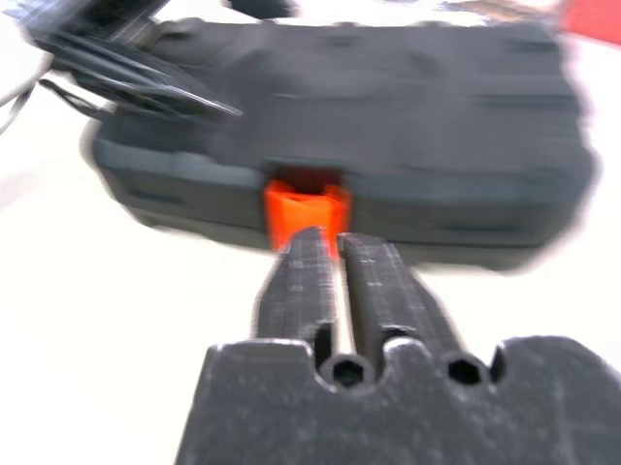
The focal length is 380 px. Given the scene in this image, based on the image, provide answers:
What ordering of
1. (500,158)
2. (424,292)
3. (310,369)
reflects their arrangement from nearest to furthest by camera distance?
(310,369), (424,292), (500,158)

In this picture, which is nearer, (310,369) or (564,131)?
(310,369)

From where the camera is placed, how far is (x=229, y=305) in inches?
7.56

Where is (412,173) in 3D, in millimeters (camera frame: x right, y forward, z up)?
(45, 164, 23)

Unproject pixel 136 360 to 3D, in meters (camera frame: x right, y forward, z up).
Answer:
(-0.081, 0.181, -0.063)

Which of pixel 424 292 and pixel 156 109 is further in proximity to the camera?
pixel 156 109

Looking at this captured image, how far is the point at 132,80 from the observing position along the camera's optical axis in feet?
0.535

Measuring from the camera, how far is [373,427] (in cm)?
4.6

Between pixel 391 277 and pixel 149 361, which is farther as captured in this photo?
pixel 149 361

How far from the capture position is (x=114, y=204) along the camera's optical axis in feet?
0.783

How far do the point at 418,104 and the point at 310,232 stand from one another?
0.392 feet

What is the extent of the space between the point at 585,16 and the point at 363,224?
0.286 metres

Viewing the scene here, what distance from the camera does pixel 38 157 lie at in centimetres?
27.0

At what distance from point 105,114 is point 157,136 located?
0.122ft

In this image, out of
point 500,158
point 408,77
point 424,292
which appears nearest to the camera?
point 424,292

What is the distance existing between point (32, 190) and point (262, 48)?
17.8 centimetres

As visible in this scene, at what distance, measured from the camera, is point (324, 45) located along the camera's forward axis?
0.718ft

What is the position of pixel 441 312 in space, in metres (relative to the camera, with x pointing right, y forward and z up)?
(0.025, 0.071, -0.016)

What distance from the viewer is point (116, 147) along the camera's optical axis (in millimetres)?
187

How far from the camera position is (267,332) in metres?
0.067

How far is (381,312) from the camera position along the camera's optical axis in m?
0.070

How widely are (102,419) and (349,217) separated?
5.58 inches

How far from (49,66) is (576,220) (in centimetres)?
24.1
